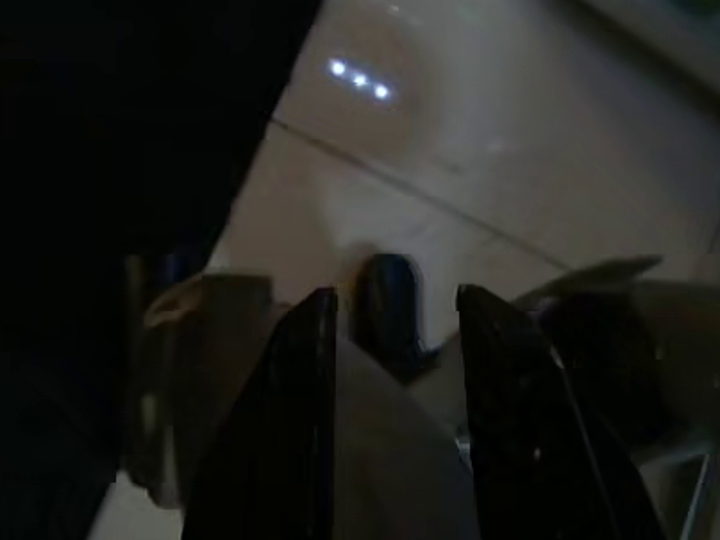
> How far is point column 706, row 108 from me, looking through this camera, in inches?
34
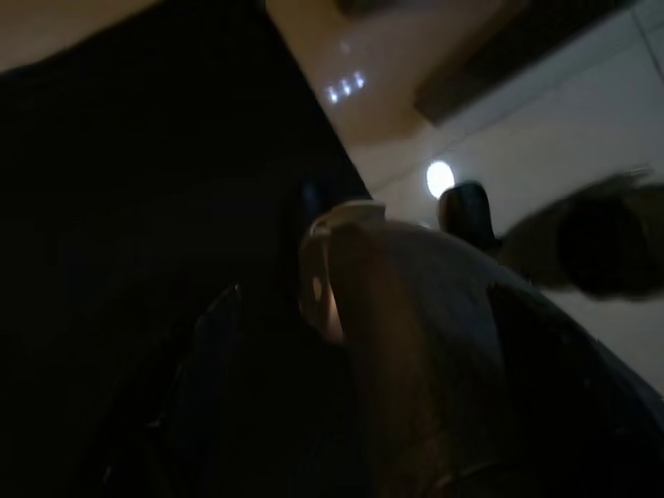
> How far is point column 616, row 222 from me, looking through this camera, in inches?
12
